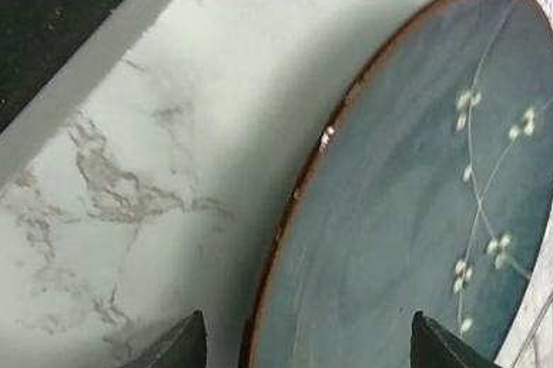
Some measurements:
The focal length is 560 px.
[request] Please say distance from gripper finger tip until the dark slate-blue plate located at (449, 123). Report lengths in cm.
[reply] 10.7 centimeters.
